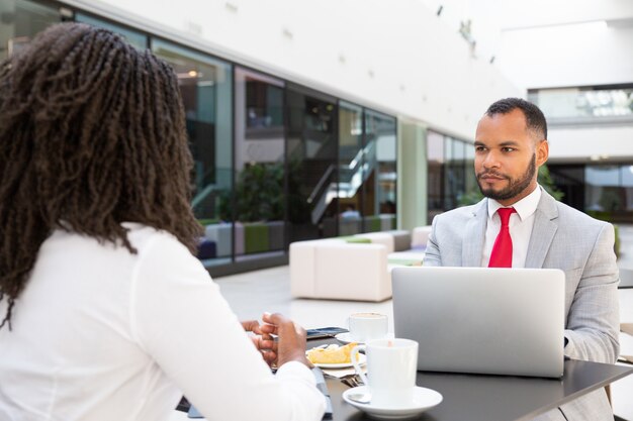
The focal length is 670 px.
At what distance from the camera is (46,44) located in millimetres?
985

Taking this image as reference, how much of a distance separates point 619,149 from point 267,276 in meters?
17.5

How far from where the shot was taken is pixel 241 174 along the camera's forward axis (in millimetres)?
9930

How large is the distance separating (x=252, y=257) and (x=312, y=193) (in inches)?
91.5

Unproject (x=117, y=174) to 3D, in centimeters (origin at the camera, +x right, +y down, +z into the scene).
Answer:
(-28, -5, 96)

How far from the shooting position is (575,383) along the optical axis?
1.42 m

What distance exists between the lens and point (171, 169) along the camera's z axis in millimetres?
1020

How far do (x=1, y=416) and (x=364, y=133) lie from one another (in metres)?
13.4

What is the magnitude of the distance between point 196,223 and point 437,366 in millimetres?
699

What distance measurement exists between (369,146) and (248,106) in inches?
195

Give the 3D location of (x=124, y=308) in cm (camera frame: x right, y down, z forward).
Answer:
(-26, 13, 91)

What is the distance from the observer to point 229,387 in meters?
0.94

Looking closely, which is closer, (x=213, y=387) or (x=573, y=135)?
(x=213, y=387)

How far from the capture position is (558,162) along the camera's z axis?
92.9ft

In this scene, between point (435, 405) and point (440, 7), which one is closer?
point (435, 405)

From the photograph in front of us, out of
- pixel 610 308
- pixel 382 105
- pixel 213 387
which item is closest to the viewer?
pixel 213 387

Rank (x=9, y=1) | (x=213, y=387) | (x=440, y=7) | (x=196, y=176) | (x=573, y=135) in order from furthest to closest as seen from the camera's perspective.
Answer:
(x=573, y=135)
(x=440, y=7)
(x=196, y=176)
(x=9, y=1)
(x=213, y=387)

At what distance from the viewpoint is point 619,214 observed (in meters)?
28.7

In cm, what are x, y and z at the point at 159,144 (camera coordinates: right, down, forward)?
(-23, -10, 100)

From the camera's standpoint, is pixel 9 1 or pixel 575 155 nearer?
pixel 9 1

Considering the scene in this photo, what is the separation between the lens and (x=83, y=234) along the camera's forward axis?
958 mm

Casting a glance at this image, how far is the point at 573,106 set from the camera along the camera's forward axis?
77.5 feet

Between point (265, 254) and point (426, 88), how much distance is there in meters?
7.12
